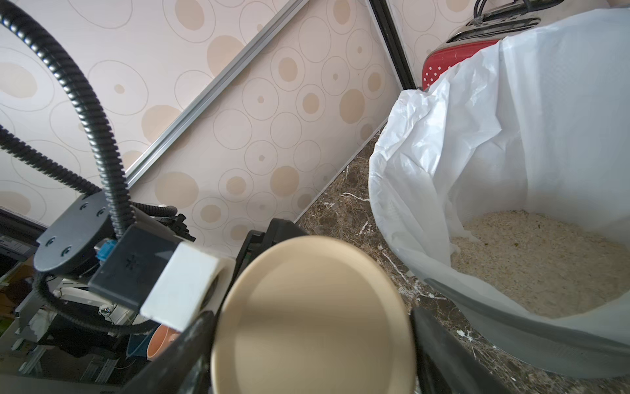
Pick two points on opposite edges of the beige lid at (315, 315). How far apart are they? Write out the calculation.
Physical span ≈ 7.4 cm
Edges: (220, 315), (407, 315)
Apparent span = 407 - 220 = 187 px
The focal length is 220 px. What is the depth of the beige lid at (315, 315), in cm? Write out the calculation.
Distance = focal length * physical span / apparent span = 220 * 7.4 / 187 = 8.7 cm
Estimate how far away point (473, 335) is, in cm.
33.1
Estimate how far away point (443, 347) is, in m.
0.071
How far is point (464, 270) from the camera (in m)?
0.343
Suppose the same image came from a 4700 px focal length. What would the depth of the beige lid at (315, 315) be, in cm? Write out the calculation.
Distance = focal length * physical span / apparent span = 4700 * 7.4 / 187 = 186.0 cm
